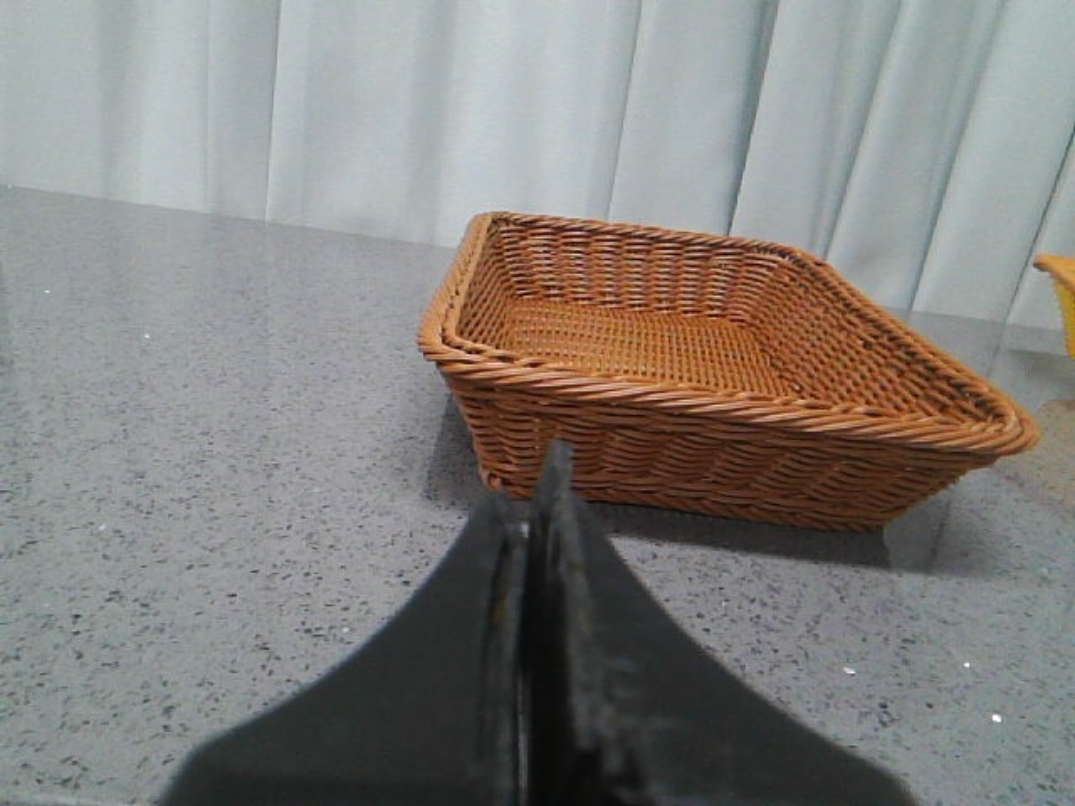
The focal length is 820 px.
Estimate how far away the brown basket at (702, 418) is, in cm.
32.2
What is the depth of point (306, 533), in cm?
29.8
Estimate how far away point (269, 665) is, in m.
0.233
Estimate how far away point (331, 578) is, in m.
0.274
